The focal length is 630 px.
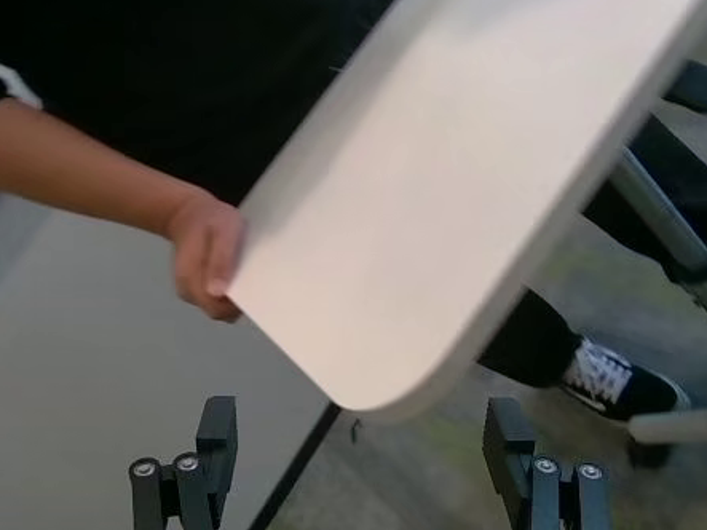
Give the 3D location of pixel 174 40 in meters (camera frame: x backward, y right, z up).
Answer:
(-0.575, -0.168, 0.210)

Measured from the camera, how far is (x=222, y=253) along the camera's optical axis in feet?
1.707

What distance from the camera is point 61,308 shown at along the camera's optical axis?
1.293 meters

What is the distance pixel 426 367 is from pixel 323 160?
293mm

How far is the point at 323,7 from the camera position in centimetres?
64.5

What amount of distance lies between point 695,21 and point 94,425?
1390 mm

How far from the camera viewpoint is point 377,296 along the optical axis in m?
0.355

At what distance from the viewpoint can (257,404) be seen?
157.8cm

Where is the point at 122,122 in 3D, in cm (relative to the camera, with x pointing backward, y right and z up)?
(-61.0, -23.1, 14.2)

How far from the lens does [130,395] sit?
140.7 centimetres

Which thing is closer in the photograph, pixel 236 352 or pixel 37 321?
pixel 37 321

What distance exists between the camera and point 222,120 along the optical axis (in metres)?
0.635

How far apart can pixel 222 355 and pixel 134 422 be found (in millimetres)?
251

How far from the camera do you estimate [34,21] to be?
0.529 meters

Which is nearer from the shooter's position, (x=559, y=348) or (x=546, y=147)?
(x=546, y=147)

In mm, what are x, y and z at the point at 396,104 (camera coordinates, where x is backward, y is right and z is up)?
(-494, 34, 126)

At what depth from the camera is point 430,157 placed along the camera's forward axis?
0.404 metres

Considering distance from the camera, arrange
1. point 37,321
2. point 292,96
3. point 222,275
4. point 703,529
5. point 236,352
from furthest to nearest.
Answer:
1. point 236,352
2. point 37,321
3. point 703,529
4. point 292,96
5. point 222,275

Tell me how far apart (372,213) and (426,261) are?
0.087 m

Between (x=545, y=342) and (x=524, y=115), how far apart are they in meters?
0.760

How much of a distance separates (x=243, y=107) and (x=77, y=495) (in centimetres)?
114.1

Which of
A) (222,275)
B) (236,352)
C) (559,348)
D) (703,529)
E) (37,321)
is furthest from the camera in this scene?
(236,352)

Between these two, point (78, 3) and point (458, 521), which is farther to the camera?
point (458, 521)
